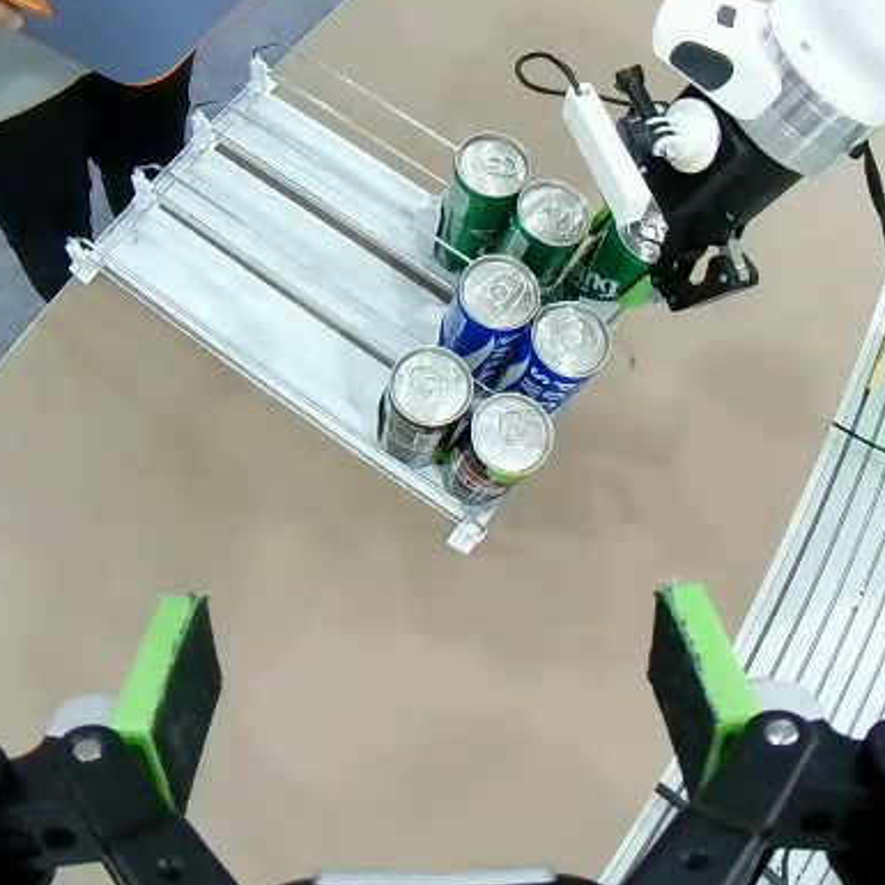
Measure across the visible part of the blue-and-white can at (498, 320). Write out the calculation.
True span ≈ 4.7 cm
Endpoints: (455, 297), (522, 334)
Span in the image = sqrt((522 - 455)^2 + (334 - 297)^2) = 77 px
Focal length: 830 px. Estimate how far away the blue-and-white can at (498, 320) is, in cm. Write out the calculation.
Depth = focal length * true span / span in the image = 830 * 4.7 / 77 = 50.7 cm
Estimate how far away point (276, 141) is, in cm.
68.2
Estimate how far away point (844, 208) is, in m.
0.764
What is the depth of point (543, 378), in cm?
51.6
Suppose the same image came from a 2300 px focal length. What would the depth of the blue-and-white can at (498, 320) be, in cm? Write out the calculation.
Depth = focal length * true span / span in the image = 2300 * 4.7 / 77 = 140.4 cm
